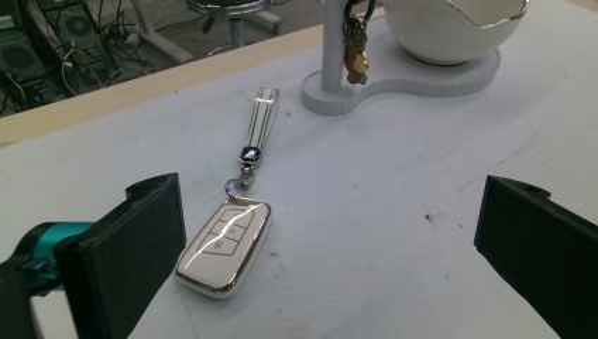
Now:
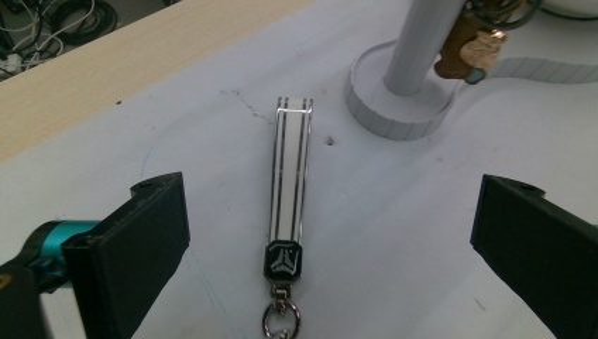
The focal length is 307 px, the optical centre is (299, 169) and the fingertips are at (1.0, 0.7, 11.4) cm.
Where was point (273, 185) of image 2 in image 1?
[250, 127]
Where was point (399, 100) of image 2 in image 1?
[327, 94]
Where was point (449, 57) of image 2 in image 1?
[350, 70]
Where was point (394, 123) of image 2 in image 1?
[322, 102]
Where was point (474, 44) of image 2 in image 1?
[357, 61]
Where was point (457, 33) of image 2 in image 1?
[348, 56]
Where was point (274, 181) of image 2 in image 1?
[250, 126]
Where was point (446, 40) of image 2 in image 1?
[346, 61]
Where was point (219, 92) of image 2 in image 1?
[231, 90]
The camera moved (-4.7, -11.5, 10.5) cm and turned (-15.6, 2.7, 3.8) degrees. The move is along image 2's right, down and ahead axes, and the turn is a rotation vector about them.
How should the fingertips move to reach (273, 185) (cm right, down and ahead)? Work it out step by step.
Match in image 1: (250, 127)
Lens distortion: small
Without the rotation = (250, 127) rotated by (15.6, -2.7, -3.8) degrees = (225, 40)
Disparity in y = 40 - 185 = -145 px
Pixels from centre = 40 - 169 = -129 px
Depth = (focal length * move down - pixels from centre * move ahead) / disparity = (307 * (-11.5) - (-129) * 10.5) / (-145) = (-3530.5 - (-1354.5)) / (-145) = -2176 / (-145) = 15.0 cm
Right of the camera = (x - centre x) * depth / focal length = (273 - 299) * 15.0 / 307 = -1.3 cm
Down from the camera = (y - centre y) * depth / focal length = (185 - 169) * 15.0 / 307 = 0.8 cm
From the fingertips = (right, down, depth) - fingertips = (-1.3, 0.8, 15.0) - (1.0, 0.7, 11.4) = (-2.3, 0.1, 3.6) cm
Between the fingers? no
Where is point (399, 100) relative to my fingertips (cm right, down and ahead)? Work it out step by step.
Match in image 1: (327, 94)
Lens distortion: small
Without the rotation = (327, 94) rotated by (15.6, -2.7, -3.8) degrees = (306, -5)
Disparity in y = -5 - 100 = -105 px
Pixels from centre = -5 - 169 = -174 px
Depth = (focal length * move down - pixels from centre * move ahead) / disparity = (307 * (-11.5) - (-174) * 10.5) / (-105) = (-3530.5 - (-1827)) / (-105) = -1703.5 / (-105) = 16.2 cm
Right of the camera = (x - centre x) * depth / focal length = (399 - 299) * 16.2 / 307 = 5.3 cm
Down from the camera = (y - centre y) * depth / focal length = (100 - 169) * 16.2 / 307 = -3.6 cm
From the fingertips = (right, down, depth) - fingertips = (5.3, -3.6, 16.2) - (1.0, 0.7, 11.4) = (4.3, -4.3, 4.8) cm
Between the fingers? no
